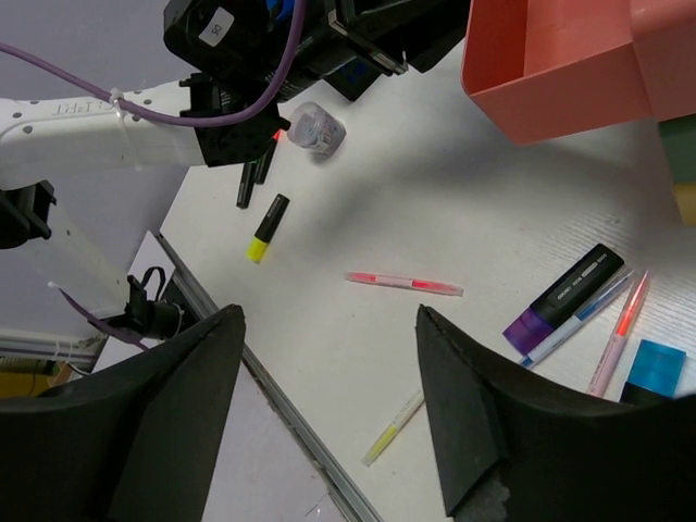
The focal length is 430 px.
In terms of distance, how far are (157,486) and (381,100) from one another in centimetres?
54.1

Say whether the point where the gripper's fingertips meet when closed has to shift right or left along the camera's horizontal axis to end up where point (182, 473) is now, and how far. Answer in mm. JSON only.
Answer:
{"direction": "left", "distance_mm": 31}

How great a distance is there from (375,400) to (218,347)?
345mm

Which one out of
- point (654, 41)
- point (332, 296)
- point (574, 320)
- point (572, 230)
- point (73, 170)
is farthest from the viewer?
point (332, 296)

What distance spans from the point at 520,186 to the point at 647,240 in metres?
0.12

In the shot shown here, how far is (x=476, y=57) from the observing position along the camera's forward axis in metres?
0.22

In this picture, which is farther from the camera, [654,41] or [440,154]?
[440,154]

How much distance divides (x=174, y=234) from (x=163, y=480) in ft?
2.74

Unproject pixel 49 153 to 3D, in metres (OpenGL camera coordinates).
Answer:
(-0.257, 0.098, -0.362)

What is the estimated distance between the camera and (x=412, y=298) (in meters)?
0.44

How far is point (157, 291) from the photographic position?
2.660 ft

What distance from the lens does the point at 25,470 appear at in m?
0.05

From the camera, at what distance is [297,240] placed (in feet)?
1.94

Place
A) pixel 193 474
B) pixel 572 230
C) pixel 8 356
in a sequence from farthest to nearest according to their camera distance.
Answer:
pixel 8 356, pixel 572 230, pixel 193 474

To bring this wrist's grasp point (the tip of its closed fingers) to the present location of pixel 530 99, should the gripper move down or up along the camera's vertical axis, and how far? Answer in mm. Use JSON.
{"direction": "up", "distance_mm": 96}

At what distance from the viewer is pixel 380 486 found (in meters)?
0.41

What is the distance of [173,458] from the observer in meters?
0.09

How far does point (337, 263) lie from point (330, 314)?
0.208 feet

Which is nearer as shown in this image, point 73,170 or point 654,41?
point 654,41

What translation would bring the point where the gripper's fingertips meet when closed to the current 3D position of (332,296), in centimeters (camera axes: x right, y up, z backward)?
(-1.3, -1.8, -36.8)

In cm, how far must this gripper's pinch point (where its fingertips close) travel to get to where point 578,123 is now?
16.1

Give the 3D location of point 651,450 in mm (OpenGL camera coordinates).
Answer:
(29, -18, -41)

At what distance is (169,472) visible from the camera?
88 mm

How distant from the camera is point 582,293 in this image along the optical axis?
0.33 meters

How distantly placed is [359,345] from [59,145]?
0.34 m

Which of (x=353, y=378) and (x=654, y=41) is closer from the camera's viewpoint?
(x=654, y=41)

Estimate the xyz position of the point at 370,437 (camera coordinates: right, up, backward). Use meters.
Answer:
(0.022, -0.173, -0.431)
